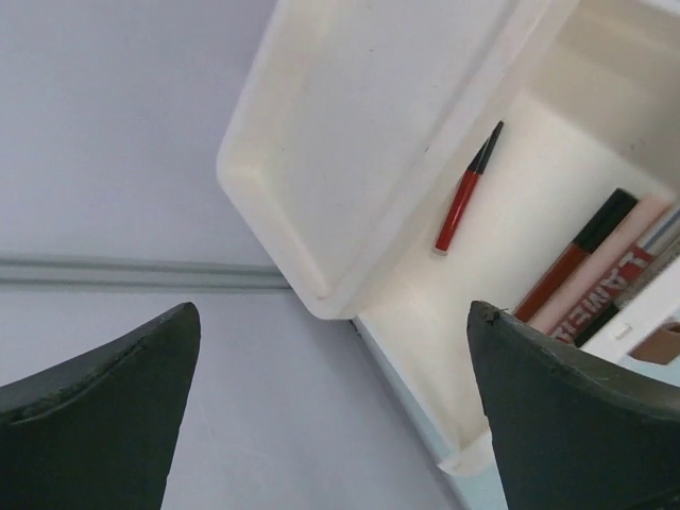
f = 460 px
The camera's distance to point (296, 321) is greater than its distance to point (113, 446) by 60.3 centimetres.
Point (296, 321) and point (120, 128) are 36.4 centimetres apart.
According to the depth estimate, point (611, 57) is 26.7 centimetres from the camera.
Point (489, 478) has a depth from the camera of 49.2 centimetres.
